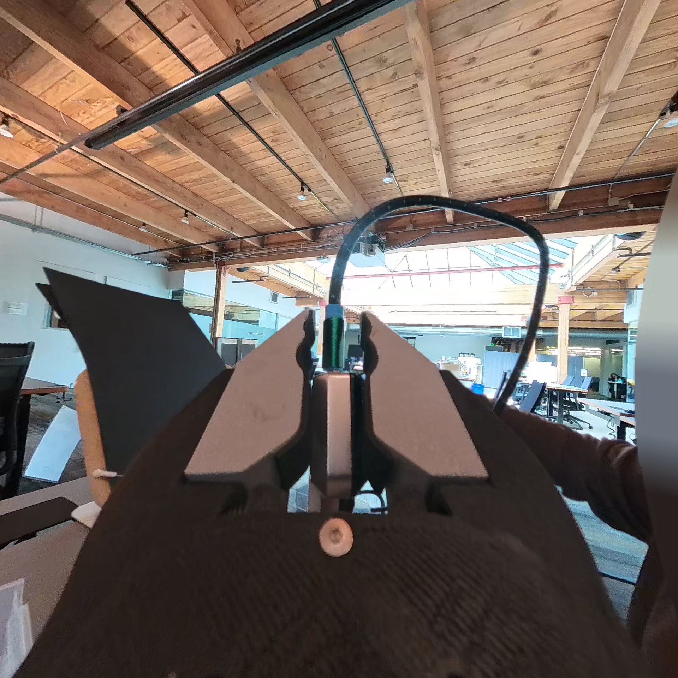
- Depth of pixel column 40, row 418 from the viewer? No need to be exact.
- roughly 357 centimeters
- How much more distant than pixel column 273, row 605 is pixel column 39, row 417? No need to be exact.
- roughly 362 centimeters
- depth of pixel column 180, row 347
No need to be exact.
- roughly 64 centimeters
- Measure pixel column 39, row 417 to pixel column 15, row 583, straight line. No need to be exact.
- roughly 501 centimeters
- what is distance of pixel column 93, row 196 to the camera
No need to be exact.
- roughly 435 centimeters
